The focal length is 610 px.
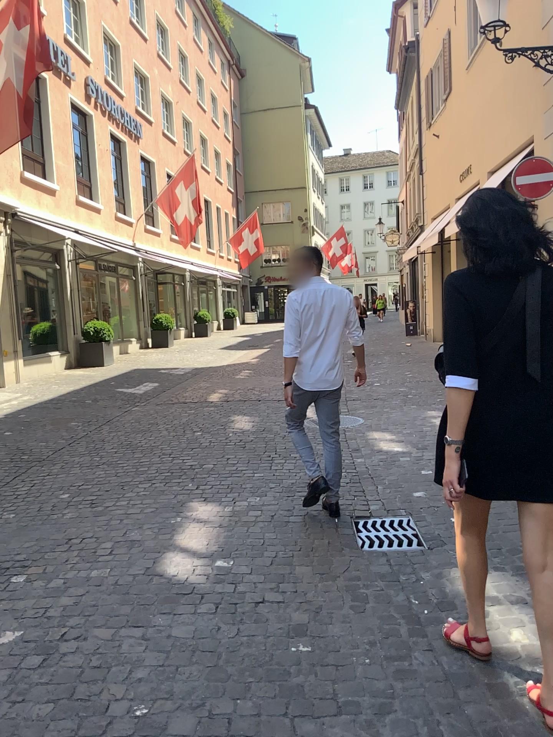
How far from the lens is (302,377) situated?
384 cm

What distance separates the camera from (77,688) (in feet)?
7.32

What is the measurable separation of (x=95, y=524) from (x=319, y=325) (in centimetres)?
193

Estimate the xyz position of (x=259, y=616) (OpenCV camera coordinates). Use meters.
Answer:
(-0.08, 1.09, 2.69)

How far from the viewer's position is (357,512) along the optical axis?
409cm

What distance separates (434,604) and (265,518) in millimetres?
1436

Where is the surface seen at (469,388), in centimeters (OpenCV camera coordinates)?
(60, 7, 193)

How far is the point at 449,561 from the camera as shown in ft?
10.9

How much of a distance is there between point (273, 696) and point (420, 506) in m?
2.28

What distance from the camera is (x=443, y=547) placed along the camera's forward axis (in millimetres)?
3529

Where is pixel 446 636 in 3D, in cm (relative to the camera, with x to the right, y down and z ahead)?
(68, 109, 249)

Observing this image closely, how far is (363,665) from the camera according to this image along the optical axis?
90.8 inches

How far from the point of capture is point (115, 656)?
94.8 inches

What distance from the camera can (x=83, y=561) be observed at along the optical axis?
3369 millimetres

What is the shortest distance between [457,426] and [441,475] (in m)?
0.26

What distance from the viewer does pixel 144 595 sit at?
2.91 meters

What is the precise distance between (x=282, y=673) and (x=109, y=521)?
208 centimetres

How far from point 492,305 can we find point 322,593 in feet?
5.52
